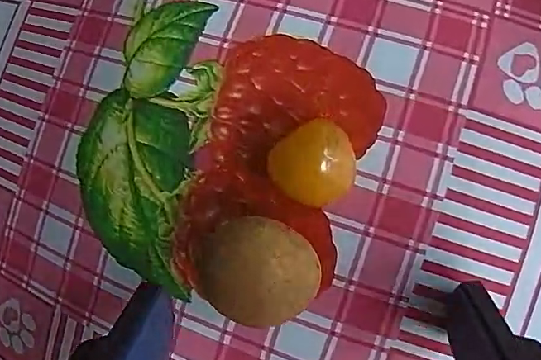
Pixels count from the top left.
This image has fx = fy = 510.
Scanning the photo bottom row first and moving up, which gets encountered later, the brown round fruit seen at (259, 275) or the yellow tomato seen at (313, 167)? Return JSON.
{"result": "the yellow tomato"}
Which of the brown round fruit seen at (259, 275) or the yellow tomato seen at (313, 167) has the larger y coordinate if y increases upward in the image? Return JSON.
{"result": "the yellow tomato"}
